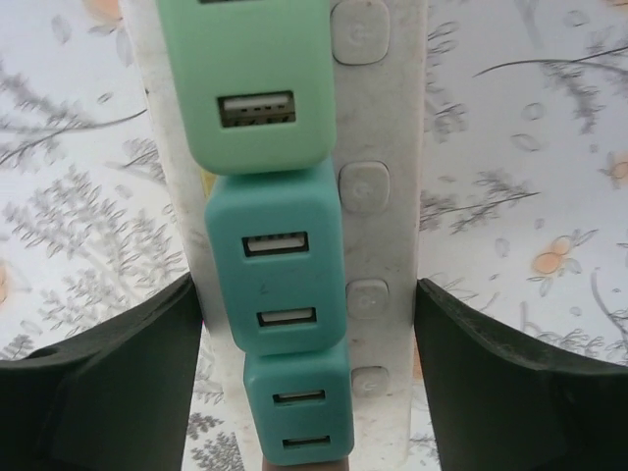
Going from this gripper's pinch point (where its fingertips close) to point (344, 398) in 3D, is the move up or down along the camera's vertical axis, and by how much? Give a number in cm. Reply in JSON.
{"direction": "down", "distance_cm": 2.9}

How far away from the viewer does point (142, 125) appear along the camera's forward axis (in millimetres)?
135

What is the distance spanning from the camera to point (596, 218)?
0.162 metres

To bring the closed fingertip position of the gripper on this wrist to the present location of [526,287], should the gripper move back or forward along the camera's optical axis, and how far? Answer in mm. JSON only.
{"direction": "forward", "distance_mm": 27}

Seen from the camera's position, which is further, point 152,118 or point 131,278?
point 131,278

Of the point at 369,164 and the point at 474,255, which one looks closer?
the point at 369,164

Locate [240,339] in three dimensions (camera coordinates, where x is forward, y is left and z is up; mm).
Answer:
(103, 20, -28)

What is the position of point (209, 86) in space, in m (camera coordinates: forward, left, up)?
(0.076, 0.021, 0.029)

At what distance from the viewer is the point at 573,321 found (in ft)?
0.614

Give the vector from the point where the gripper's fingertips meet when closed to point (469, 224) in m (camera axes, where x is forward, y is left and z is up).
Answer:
(0.010, -0.065, 0.023)

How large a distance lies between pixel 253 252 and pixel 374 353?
2.74 inches

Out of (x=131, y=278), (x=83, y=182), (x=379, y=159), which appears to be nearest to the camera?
(x=379, y=159)

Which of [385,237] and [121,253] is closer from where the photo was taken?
[385,237]

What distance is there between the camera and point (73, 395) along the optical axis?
0.061 metres

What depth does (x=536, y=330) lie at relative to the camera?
18.8 centimetres

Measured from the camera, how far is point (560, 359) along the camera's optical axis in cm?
6.9

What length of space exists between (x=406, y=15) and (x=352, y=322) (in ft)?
0.302

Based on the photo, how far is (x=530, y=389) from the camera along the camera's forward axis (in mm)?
63

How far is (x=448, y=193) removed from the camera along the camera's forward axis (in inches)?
6.02

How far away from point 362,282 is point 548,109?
0.308 ft

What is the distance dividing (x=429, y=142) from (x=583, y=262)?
0.095 meters

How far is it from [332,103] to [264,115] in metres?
0.014

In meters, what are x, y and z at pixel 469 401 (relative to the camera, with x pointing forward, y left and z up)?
(0.088, -0.035, -0.039)

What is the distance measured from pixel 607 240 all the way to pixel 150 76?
0.188m

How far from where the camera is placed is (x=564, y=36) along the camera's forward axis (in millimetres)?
129

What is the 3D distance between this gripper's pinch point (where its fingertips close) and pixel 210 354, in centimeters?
7.1

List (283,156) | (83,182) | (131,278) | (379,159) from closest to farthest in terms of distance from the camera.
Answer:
(283,156), (379,159), (83,182), (131,278)
